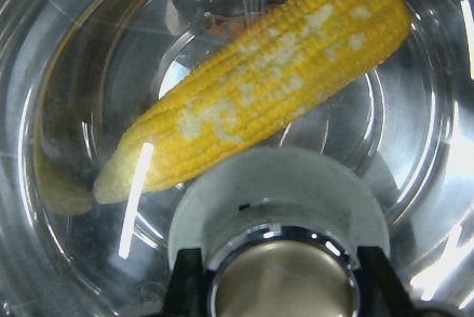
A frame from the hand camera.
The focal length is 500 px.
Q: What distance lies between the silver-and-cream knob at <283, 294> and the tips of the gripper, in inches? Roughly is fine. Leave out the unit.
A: 1
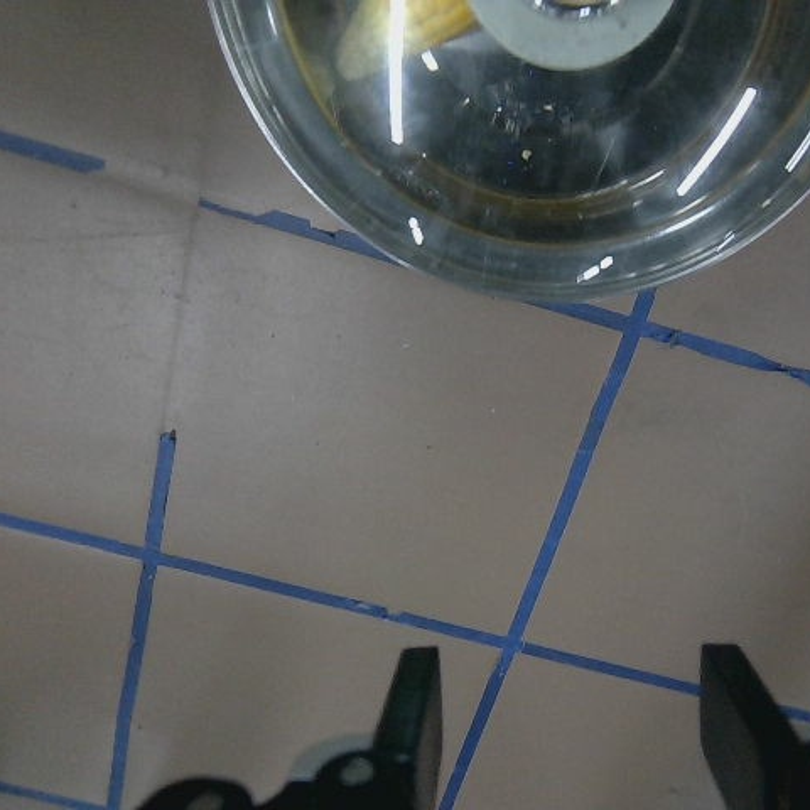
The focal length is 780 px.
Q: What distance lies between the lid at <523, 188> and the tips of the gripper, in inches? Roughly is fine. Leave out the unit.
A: 11
